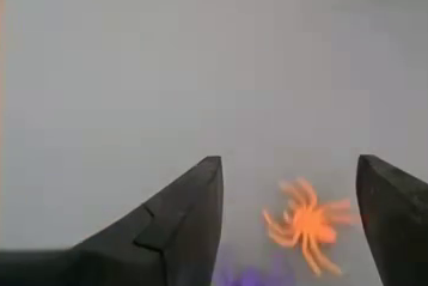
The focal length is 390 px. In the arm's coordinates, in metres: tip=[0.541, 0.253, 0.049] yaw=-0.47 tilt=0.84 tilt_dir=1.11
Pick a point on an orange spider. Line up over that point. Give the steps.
Orange spider: at (309, 221)
Spot straight below the gripper: (283, 214)
Gap right in the image: about 0.009 m
Gap up in the image: about -0.003 m
Image right, in the arm's axes = (cos(yaw), sin(yaw)) = (cos(-0.47), sin(-0.47)) = (0.892, -0.453)
Image up, in the arm's axes = (-sin(yaw), cos(yaw)) = (0.453, 0.892)
Move = gap right * image right + gap up * image up = 0.009 * (0.892, -0.453) + (-0.003) * (0.453, 0.892) = (0.007, -0.007) m
Goal = tip + move = (0.541, 0.253) + (0.007, -0.007) = (0.548, 0.246) m
Distance to move = sqrt(0.007^2 + (-0.007)^2) = 0.010 m
Lined up before moving (within 0.02 m)? 0.010 < 0.02, so yes
